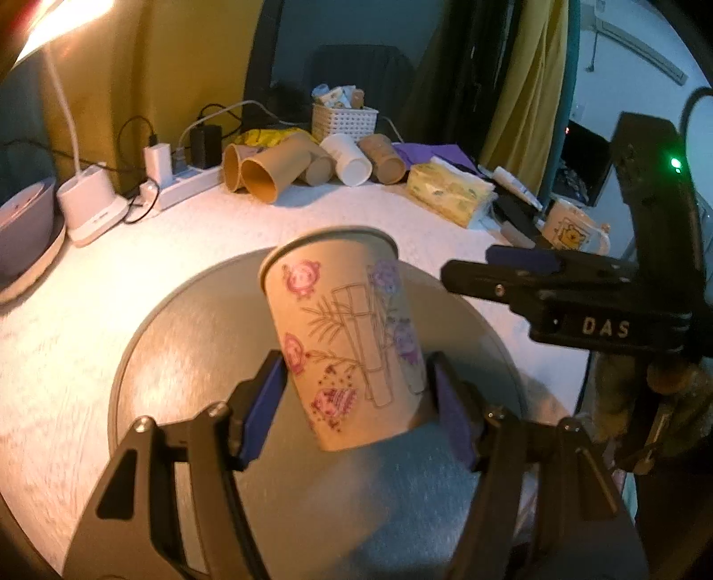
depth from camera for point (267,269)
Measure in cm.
About 10.9 centimeters from the camera.
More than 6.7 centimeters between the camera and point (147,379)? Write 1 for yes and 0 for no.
1
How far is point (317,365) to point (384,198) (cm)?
I'd say 35.6 centimeters.
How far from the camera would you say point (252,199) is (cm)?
I'd say 34.7 centimeters.
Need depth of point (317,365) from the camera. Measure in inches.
Around 3.7 inches.
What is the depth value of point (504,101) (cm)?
Depth: 72.9 centimeters.
